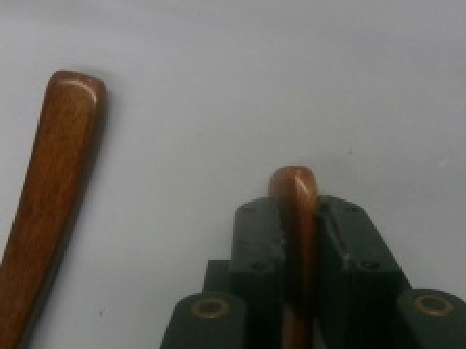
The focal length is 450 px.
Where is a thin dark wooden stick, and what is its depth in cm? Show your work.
Pixel: (73, 104)
Edges: (2, 260), (50, 274)
Size in the image = sqrt((50 - 2)^2 + (274 - 260)^2) = 50 px
Actual size: about 1.3 cm
Depth = focal length * actual size / size in the image = 450 * 1.3 / 50 = 11.7 cm
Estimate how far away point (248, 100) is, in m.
0.12
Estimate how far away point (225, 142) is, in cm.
11.7
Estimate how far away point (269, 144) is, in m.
0.12
